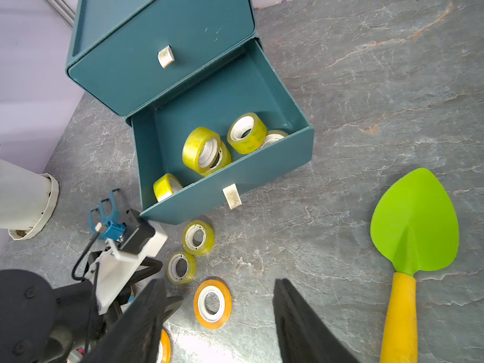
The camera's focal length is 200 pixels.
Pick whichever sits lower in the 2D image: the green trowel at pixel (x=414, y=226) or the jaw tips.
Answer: the jaw tips
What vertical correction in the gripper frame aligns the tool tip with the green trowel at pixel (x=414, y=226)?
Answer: 2.2 in down
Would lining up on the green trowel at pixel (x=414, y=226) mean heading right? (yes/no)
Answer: yes
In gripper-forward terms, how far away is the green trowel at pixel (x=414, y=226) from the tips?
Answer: 4.6 in
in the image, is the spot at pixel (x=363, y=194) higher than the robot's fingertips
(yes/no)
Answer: yes
